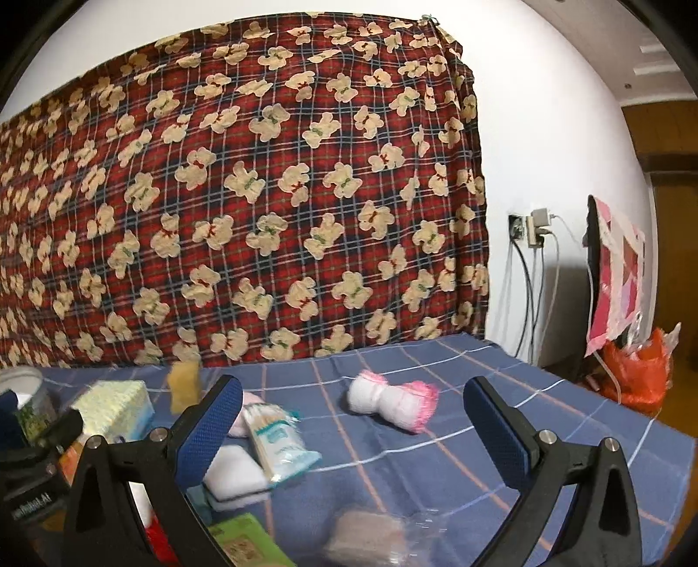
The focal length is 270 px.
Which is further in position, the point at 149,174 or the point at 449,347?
the point at 449,347

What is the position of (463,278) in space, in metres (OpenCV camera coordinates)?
(0.254, -0.051, 0.574)

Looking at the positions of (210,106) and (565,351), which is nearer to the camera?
(210,106)

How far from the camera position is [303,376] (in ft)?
1.418

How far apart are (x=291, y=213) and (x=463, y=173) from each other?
38.7cm

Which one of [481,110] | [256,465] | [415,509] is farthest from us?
[481,110]

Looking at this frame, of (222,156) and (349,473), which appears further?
(222,156)

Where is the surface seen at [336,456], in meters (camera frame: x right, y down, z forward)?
(-0.016, 0.158, 0.240)

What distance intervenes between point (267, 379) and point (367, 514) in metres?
0.302

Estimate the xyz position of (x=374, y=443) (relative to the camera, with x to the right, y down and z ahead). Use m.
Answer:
(0.024, 0.153, 0.258)

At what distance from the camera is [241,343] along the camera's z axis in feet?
1.549

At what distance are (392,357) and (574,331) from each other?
0.819m

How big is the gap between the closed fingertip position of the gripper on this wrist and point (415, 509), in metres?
0.147

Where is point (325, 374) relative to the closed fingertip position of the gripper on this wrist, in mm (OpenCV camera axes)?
(-46, 86, 307)

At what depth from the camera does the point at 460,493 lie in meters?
0.173

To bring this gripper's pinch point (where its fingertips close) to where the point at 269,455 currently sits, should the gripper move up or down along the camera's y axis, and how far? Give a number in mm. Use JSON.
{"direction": "down", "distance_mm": 97}

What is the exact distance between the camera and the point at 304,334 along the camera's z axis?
0.509 meters

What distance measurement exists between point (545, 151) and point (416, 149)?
1.965 feet

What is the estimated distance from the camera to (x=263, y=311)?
0.476m

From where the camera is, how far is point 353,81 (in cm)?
43.5

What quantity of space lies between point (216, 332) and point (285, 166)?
0.329 meters

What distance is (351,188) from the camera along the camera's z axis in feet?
1.592

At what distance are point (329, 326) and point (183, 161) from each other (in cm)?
42.0

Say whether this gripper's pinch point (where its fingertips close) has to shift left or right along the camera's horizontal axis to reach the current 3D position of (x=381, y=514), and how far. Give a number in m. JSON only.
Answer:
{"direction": "right", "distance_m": 0.022}

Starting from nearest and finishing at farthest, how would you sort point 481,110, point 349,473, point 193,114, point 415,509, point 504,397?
point 415,509, point 349,473, point 504,397, point 193,114, point 481,110

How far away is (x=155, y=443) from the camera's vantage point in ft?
0.186

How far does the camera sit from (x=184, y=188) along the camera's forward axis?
36.8cm
